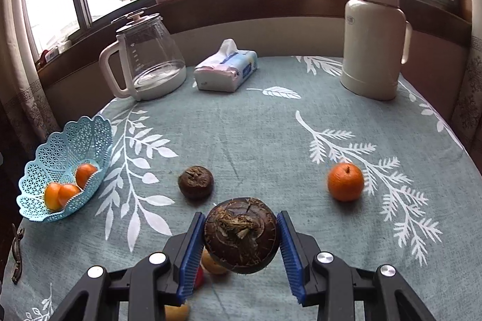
**Of the orange at x=345, y=178 and the dark brown fruit at x=242, y=238, is the dark brown fruit at x=242, y=238 the one that isn't nearer the camera?**
No

**If the tissue pack were set centered on the dark brown fruit at x=242, y=238, would some of the dark brown fruit at x=242, y=238 still show around it when seen from above?**
No

**If the wrist rolled 180 degrees so the camera is upside down, would the orange at x=345, y=178 show up to the left or right of the tissue pack?**
Left

**If the camera were focused on the orange at x=345, y=178, would switching to the tissue pack mean focusing nearer?**
No

**If you sort the dark brown fruit at x=242, y=238 and the orange at x=345, y=178 by negative x ascending, which is at index 0, the orange at x=345, y=178 or the dark brown fruit at x=242, y=238?**
The orange

**Would `dist(the tissue pack) > dist(the dark brown fruit at x=242, y=238)` evaluate to true, with dist measured from the camera?**
Yes

